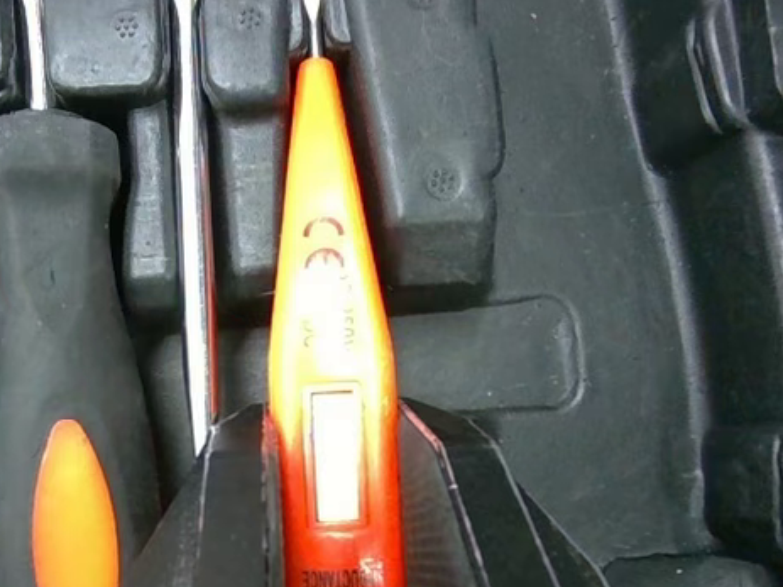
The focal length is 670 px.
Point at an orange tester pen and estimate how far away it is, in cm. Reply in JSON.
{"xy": [330, 293], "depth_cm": 9.6}
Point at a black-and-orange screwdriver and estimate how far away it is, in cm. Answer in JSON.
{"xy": [46, 477], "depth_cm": 8.8}
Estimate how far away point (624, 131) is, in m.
0.115
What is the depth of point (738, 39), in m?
0.105
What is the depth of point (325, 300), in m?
0.096
